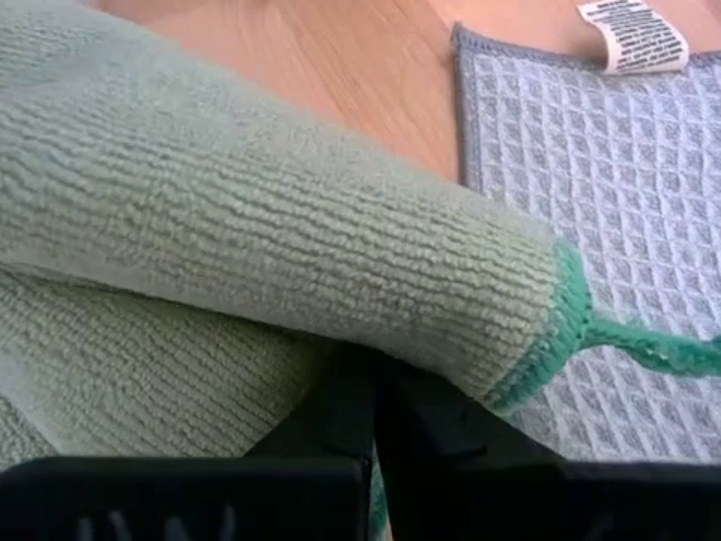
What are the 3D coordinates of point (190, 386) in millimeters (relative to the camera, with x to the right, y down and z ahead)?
(-36, 24, 100)

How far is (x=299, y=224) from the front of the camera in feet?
0.282

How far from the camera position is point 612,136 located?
13.3cm

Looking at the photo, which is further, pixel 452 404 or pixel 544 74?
pixel 544 74

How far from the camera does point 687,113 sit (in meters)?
0.136

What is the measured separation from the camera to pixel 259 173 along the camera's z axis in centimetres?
8.8

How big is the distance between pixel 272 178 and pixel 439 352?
0.043m

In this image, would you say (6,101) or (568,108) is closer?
(6,101)

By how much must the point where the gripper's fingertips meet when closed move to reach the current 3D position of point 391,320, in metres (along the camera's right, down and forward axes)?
(0.002, -0.011, -0.022)

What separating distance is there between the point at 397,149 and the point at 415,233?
4.7cm

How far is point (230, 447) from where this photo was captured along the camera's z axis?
99 mm

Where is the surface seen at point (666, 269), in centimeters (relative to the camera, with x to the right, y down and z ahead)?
(7.5, 0.0, 12.4)

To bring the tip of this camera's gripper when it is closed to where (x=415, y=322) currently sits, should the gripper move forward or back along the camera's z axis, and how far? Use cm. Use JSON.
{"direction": "back", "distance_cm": 2.3}

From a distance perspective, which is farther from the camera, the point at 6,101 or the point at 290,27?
the point at 290,27

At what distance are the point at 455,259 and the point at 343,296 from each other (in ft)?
0.068

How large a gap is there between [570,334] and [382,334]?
0.108 feet

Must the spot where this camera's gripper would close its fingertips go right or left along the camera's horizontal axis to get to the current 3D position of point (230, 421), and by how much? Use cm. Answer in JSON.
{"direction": "left", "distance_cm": 3.0}

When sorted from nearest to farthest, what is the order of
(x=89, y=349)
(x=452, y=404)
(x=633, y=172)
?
(x=452, y=404)
(x=89, y=349)
(x=633, y=172)

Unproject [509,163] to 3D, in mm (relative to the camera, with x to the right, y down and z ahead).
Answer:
(38, -28, 128)

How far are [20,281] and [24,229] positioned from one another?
0.020 m

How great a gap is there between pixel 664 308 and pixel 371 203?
0.081m

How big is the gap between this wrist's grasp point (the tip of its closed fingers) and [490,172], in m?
0.057

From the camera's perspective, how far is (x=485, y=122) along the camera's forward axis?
131mm

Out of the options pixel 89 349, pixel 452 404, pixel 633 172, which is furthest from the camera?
pixel 633 172

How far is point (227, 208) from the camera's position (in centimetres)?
8.5

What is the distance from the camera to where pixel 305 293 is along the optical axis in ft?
0.288

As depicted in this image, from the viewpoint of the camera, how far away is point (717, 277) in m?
0.125
